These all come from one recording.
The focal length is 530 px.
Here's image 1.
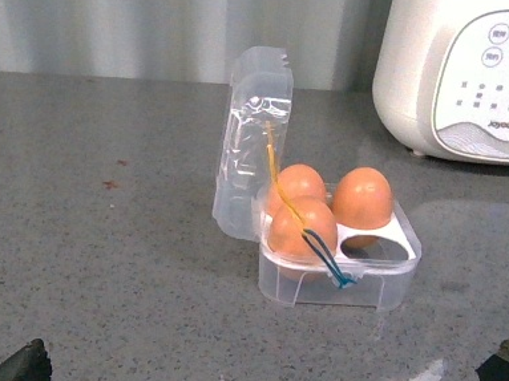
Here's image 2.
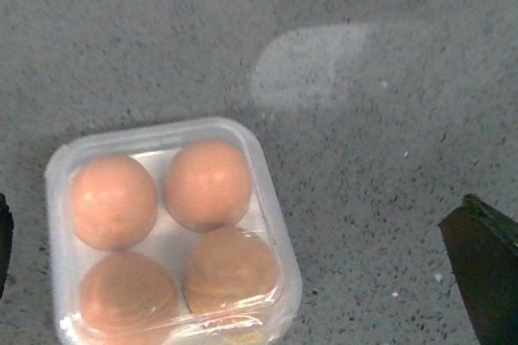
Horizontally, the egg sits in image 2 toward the left.
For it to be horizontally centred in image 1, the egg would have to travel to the left.
